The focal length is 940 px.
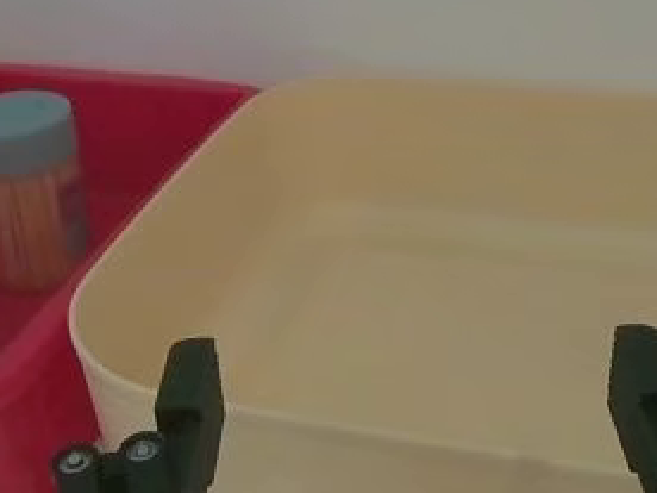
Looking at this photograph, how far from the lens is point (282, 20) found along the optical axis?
0.470m

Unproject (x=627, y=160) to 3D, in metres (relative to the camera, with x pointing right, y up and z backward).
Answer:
(0.144, 0.041, -0.444)

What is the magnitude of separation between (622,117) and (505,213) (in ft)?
0.249

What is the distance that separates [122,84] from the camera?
482 millimetres

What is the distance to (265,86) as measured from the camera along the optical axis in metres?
0.491

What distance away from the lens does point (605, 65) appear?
0.440m

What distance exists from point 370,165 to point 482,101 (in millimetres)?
67

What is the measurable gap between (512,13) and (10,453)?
0.291 metres

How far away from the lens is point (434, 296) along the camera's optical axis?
1.417 ft

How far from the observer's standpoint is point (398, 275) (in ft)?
1.469

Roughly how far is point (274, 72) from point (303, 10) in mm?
38

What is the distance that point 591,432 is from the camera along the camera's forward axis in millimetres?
356

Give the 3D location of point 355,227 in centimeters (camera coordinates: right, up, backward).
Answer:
(1.5, 1.0, -48.3)

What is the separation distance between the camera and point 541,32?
440 millimetres

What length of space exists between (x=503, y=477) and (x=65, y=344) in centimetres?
14.5

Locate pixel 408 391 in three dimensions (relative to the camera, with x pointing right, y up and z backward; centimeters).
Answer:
(3.2, -5.7, -37.9)

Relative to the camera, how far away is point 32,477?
12.18 inches
